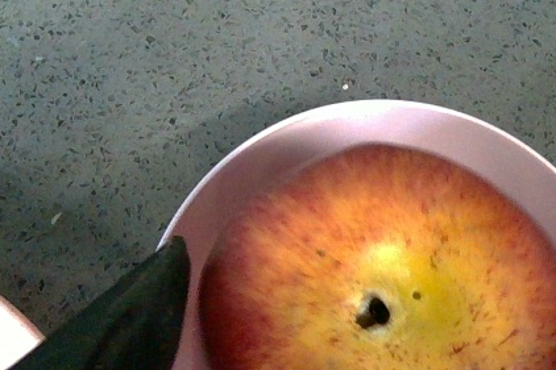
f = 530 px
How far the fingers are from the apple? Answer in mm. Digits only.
20
